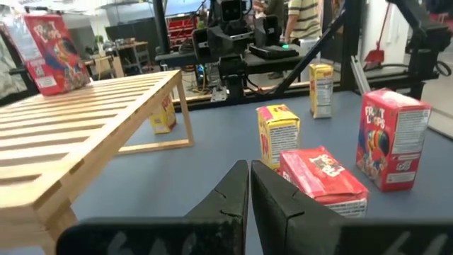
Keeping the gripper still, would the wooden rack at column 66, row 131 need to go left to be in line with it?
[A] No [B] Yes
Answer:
[A] No
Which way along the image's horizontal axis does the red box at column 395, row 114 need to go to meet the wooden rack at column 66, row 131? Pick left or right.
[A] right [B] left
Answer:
[B] left
